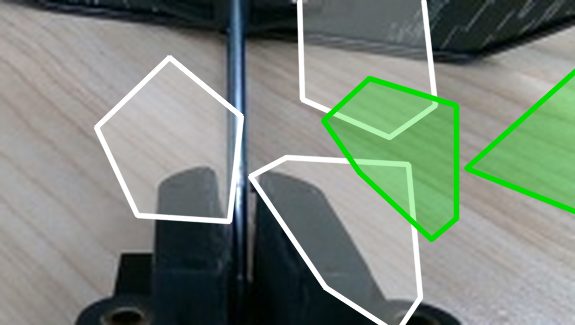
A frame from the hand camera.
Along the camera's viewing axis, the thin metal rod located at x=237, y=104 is 104 mm out.
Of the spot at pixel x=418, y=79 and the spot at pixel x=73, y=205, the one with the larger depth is the spot at pixel x=418, y=79.
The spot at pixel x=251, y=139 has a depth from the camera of 129 mm.
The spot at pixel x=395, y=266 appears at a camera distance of 118 mm.
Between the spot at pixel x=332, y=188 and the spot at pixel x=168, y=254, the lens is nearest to the spot at pixel x=168, y=254.
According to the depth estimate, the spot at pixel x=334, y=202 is 124 mm from the camera.
